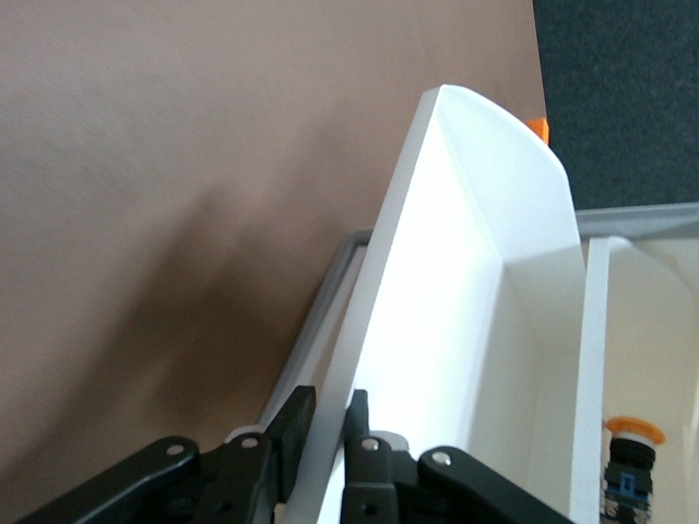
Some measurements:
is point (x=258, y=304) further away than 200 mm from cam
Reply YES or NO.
YES.

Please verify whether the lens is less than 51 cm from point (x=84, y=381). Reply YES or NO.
YES.

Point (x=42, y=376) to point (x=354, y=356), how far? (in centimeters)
16.7 cm.

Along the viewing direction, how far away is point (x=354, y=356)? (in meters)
0.149 m.

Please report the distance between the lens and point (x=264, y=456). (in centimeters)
10.9 cm.

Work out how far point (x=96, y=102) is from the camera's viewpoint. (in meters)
0.231 m.

